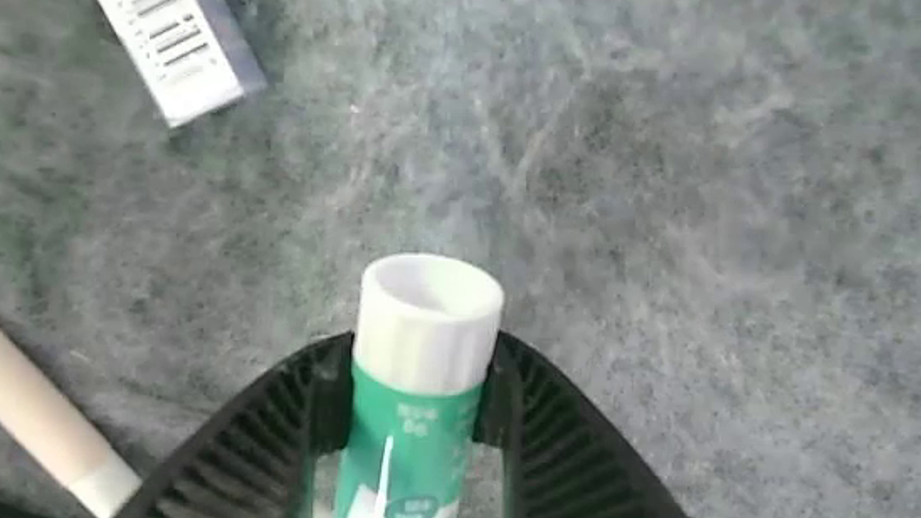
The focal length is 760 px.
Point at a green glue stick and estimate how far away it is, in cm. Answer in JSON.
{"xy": [409, 488], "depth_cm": 11.8}
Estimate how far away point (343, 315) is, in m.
0.163
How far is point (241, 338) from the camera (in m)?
0.165
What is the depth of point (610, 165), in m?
0.154
